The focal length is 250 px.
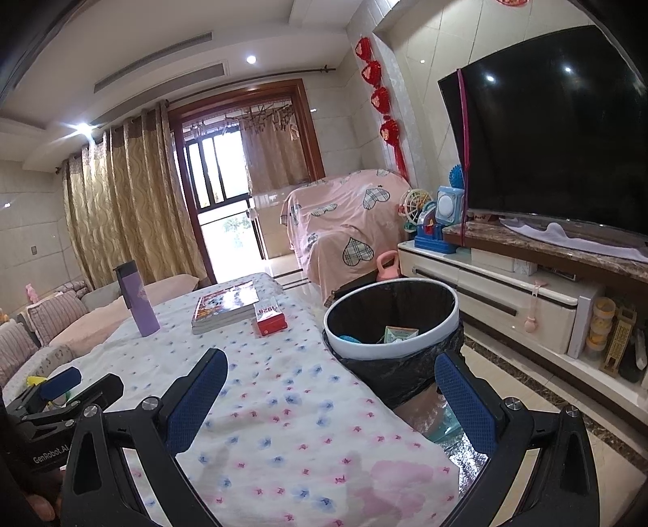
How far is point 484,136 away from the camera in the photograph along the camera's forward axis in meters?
0.809

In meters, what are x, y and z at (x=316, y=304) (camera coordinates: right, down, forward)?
(-0.091, 0.185, 1.742)

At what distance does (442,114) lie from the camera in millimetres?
1177

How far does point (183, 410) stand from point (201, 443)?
0.207m

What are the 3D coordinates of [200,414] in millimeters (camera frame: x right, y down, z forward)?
(-48, 51, 74)

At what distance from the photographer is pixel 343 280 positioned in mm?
1593

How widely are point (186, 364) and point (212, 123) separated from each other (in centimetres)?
319.4

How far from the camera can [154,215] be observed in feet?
6.271

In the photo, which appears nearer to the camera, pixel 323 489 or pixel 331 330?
pixel 323 489

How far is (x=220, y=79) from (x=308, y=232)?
1.829 meters

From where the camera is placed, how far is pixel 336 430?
19.9cm

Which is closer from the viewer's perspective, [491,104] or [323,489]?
[323,489]

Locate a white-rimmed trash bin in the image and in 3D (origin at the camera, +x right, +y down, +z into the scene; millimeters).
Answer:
[450,320], at (144, 51, 272)

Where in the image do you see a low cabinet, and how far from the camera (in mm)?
(506, 292), 741 mm

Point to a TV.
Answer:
(559,134)

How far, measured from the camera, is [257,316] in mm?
424

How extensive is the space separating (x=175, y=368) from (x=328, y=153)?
2433 millimetres

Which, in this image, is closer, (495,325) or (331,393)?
(331,393)

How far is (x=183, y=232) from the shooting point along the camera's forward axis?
2016 mm

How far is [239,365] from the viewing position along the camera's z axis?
1.107ft
